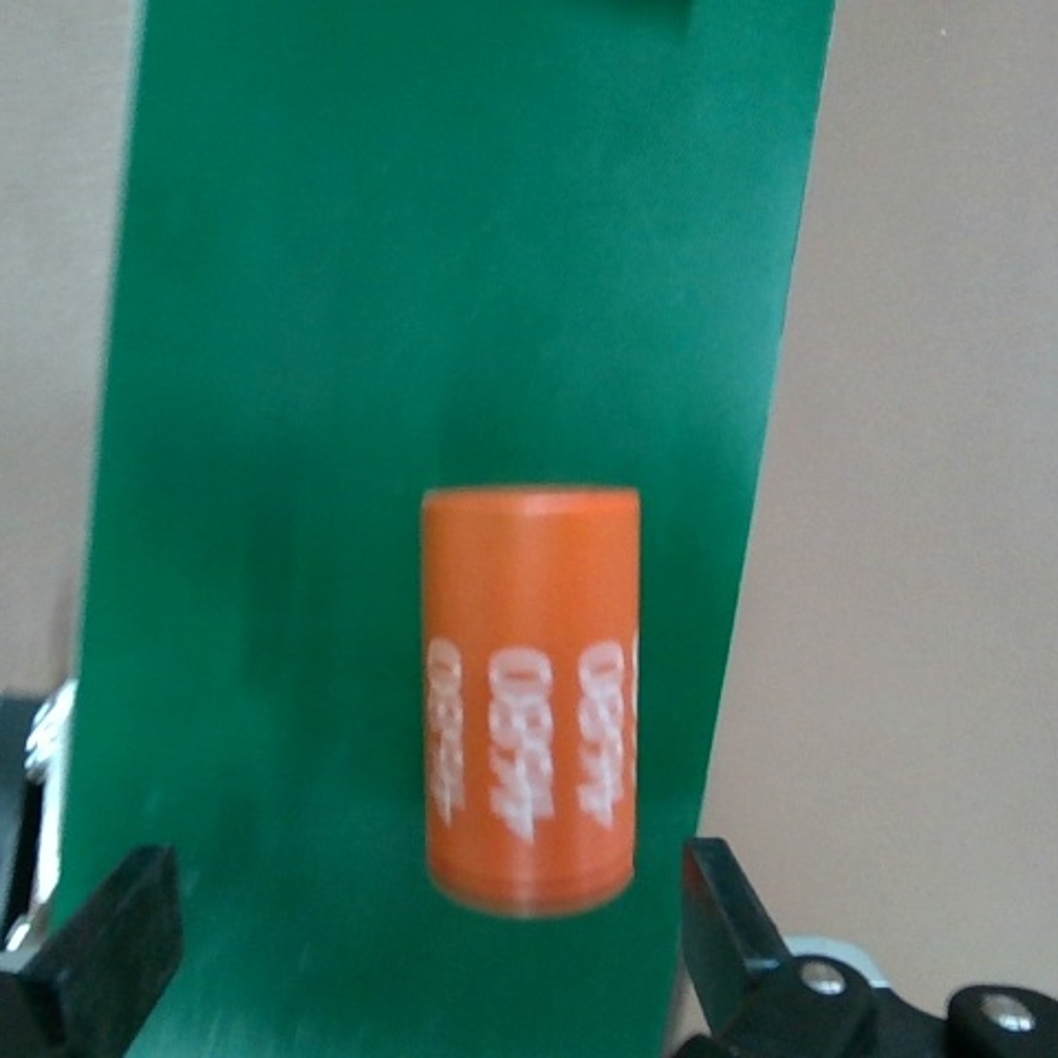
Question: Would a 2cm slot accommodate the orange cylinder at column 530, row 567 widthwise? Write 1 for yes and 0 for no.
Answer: 0

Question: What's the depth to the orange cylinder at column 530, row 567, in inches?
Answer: 5.9in.

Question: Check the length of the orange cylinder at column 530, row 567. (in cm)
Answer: 7.9cm.

